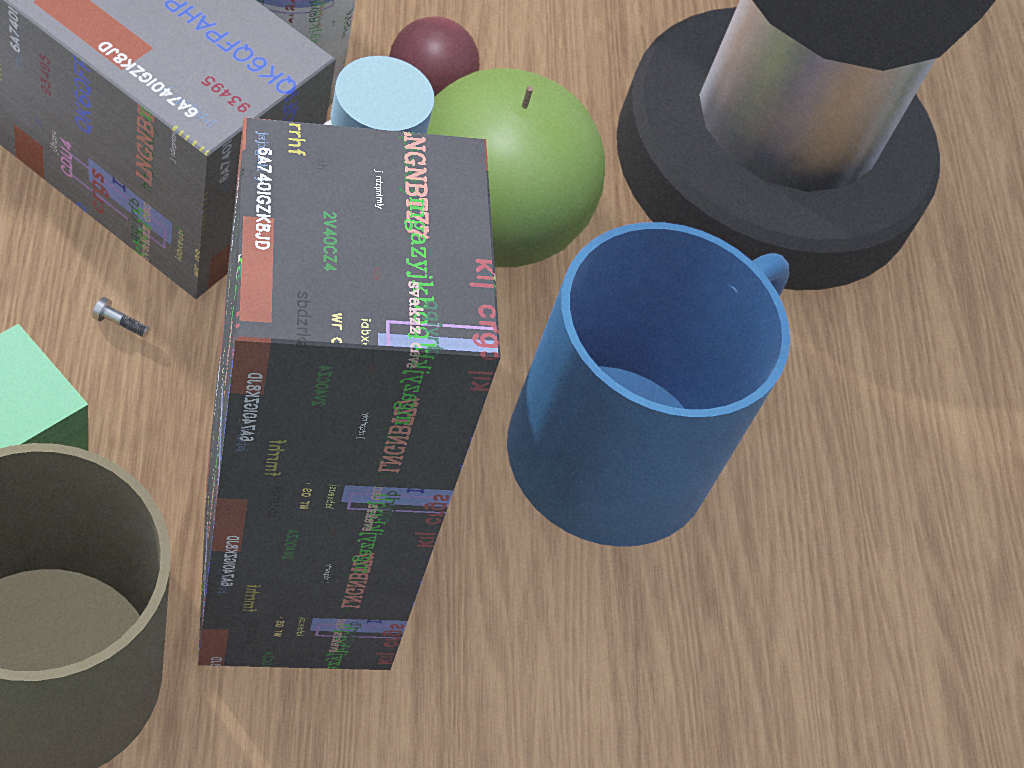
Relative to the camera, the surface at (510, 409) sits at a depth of 66.4 centimetres.
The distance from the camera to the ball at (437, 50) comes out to 71.1 centimetres.
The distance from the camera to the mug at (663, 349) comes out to 66.3 centimetres.
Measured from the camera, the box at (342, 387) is 43.5 centimetres away.
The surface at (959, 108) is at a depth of 81.2 centimetres.
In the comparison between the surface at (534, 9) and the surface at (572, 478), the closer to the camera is the surface at (572, 478).
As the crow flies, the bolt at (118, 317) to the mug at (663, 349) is 21.3 centimetres.
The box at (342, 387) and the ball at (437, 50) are 31.1 centimetres apart.
